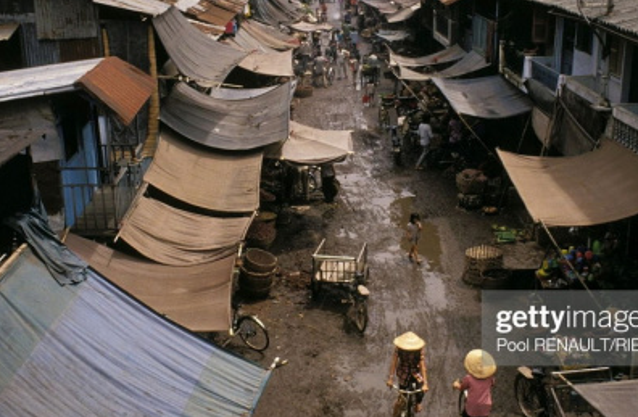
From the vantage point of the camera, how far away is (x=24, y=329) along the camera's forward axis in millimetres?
8939

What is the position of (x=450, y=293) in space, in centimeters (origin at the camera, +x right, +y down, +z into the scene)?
(298, 193, 1695)

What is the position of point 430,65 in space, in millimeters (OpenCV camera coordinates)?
(4561, -5824, 30407)

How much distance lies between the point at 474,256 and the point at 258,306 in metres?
4.97

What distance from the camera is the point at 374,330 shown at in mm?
15526

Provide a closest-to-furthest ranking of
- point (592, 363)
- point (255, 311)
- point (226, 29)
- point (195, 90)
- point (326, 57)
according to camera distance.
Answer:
1. point (592, 363)
2. point (255, 311)
3. point (195, 90)
4. point (226, 29)
5. point (326, 57)

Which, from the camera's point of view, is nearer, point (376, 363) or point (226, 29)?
point (376, 363)

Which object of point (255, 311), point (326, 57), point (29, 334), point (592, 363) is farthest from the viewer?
point (326, 57)

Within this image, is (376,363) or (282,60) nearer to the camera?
(376,363)

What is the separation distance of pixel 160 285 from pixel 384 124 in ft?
64.1

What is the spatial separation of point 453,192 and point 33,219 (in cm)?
1517

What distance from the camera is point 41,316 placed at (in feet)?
30.5

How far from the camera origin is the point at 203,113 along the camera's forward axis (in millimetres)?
19547

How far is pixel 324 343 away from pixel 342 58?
103 feet

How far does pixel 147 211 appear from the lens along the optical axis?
48.1ft

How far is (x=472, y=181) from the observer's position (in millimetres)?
21560

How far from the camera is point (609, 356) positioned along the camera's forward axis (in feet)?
42.2

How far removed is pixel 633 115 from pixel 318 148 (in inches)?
335

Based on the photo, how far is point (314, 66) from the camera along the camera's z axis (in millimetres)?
40630

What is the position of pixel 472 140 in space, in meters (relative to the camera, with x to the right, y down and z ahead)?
(5.40, -2.37, 26.15)

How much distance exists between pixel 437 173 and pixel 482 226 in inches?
201

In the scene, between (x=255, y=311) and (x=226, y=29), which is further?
(x=226, y=29)

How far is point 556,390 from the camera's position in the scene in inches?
445
